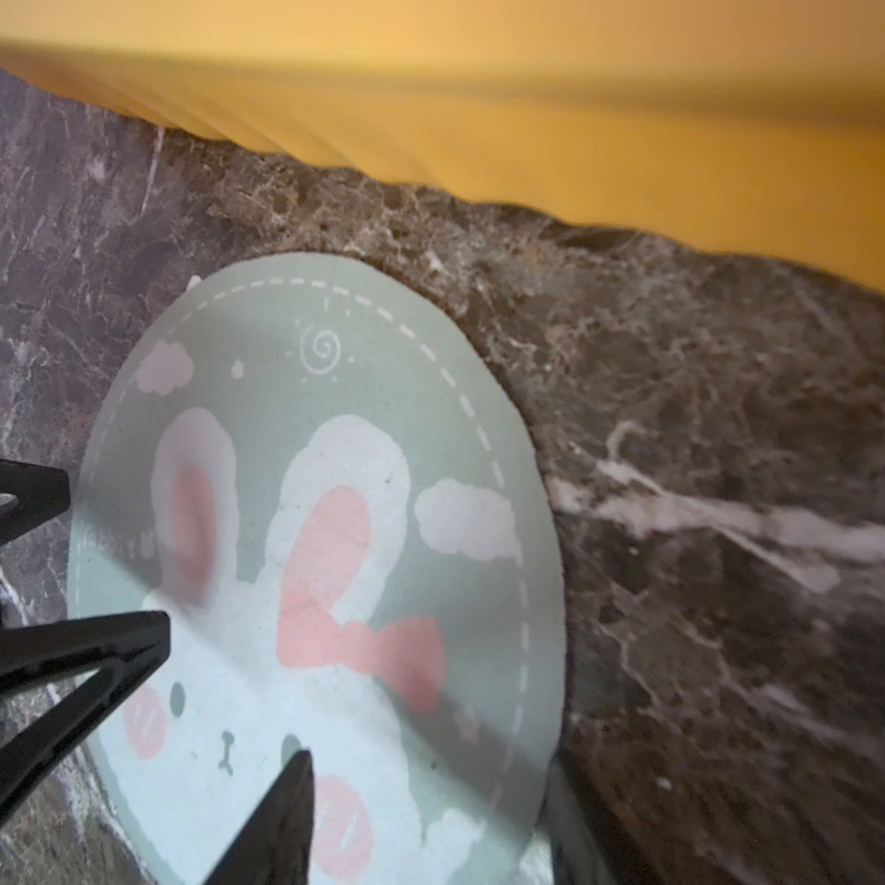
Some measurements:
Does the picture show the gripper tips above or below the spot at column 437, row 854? Above
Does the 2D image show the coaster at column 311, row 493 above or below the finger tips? Above
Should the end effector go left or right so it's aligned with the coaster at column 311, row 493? left
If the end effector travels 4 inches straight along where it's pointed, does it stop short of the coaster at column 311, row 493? Nope
